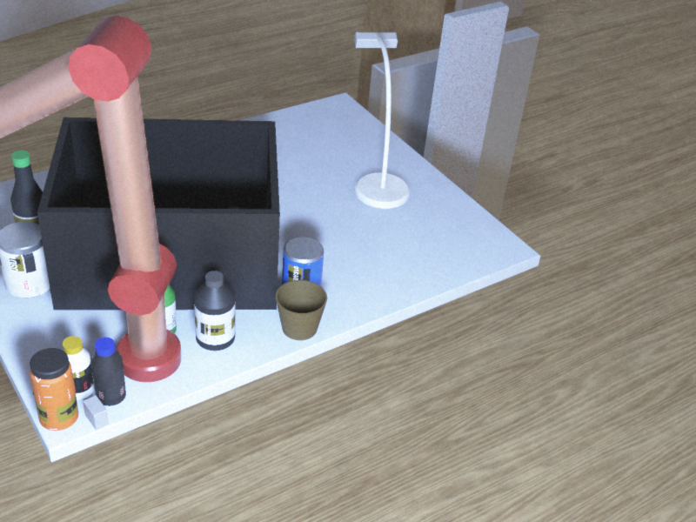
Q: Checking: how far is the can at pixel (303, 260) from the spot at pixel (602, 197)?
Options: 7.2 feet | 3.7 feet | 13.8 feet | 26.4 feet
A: 7.2 feet
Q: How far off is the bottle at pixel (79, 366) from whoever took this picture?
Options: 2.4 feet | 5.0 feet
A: 5.0 feet
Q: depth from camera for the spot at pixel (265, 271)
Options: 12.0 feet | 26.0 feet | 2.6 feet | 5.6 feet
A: 5.6 feet
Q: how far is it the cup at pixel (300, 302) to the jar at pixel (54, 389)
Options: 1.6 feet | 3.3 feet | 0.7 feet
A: 1.6 feet
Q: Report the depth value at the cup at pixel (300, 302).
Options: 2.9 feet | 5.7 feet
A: 5.7 feet
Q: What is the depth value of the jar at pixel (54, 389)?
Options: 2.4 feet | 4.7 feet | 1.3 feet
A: 4.7 feet
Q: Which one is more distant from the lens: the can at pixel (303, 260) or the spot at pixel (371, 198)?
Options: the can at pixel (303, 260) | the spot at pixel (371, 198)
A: the spot at pixel (371, 198)
